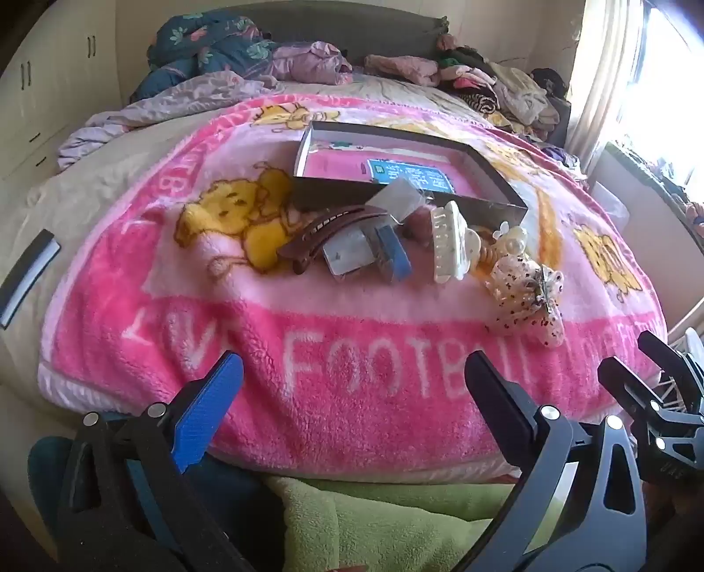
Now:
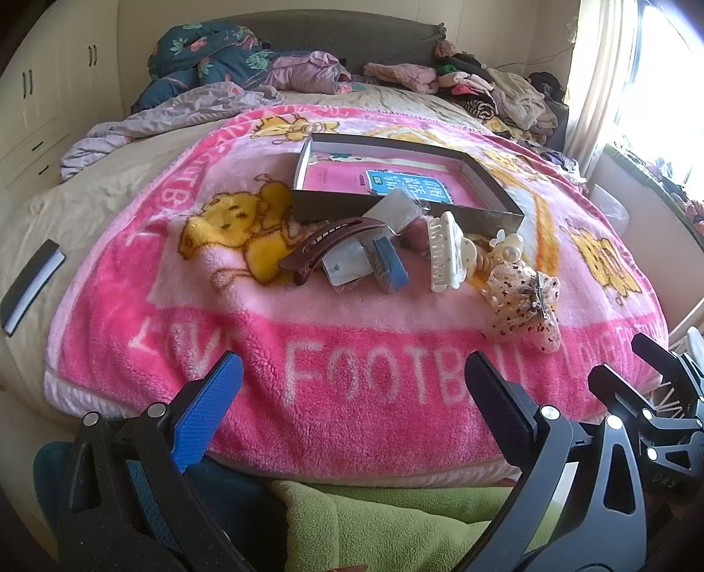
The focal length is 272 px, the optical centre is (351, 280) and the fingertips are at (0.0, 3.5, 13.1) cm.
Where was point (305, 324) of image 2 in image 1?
[304, 313]
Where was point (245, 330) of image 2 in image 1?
[242, 319]
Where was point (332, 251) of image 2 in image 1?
[333, 239]
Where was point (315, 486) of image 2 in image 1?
[314, 483]
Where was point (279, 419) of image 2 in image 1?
[276, 413]
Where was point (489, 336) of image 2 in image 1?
[493, 329]
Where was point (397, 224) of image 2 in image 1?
[400, 213]
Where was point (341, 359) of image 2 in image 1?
[342, 350]
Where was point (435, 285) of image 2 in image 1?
[438, 276]
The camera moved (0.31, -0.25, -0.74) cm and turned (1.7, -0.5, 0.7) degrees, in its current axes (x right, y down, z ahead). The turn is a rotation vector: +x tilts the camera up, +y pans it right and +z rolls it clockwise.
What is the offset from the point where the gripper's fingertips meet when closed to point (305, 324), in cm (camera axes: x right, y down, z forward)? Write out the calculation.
In image 1: (304, 313)
Lens distortion: small
Without the rotation = (304, 313) rotated by (-1.7, 0.5, -0.7) degrees = (307, 322)
Shift in x = 307 - 305 = 2 px, too small to triangulate
Estimated depth ≈ 21.7 cm
Right of the camera = (x - centre x) × depth / focal length = (305 - 351) × 21.7 / 272 = -3.7 cm
Down from the camera = (y - centre y) × depth / focal length = (324 - 280) × 21.7 / 272 = 3.5 cm
From the fingertips = (right, down, depth) - fingertips = (-3.7, 3.5, 21.7) - (0.0, 3.5, 13.1) = (-3.7, 0.0, 8.6) cm
Between the fingers? no
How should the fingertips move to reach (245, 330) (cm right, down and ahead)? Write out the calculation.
In image 1: (242, 319)
Lens distortion: small
Without the rotation = (242, 319) rotated by (-1.7, 0.5, -0.7) degrees = (245, 328)
Shift in y = 328 - 330 = -2 px, too small to triangulate
Estimated depth ≈ 19.7 cm
Right of the camera ≈ -8.2 cm
Down from the camera ≈ 3.8 cm
From the fingertips = (right, down, depth) - fingertips = (-8.2, 3.8, 19.7) - (0.0, 3.5, 13.1) = (-8.2, 0.3, 6.6) cm
Between the fingers? no
